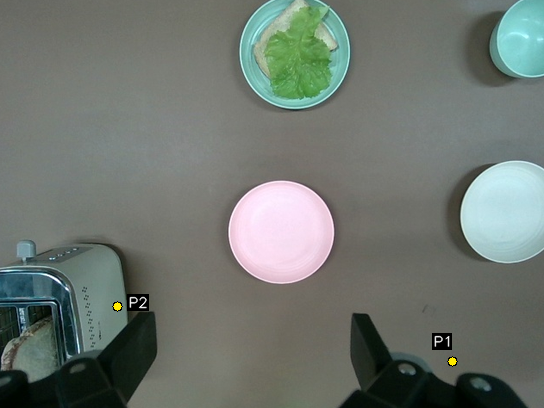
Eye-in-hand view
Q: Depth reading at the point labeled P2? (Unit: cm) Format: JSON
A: {"value_cm": 62.1}
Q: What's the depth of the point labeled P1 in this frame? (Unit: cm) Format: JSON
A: {"value_cm": 69.7}
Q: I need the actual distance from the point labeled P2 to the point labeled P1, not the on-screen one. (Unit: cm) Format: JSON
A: {"value_cm": 69.2}
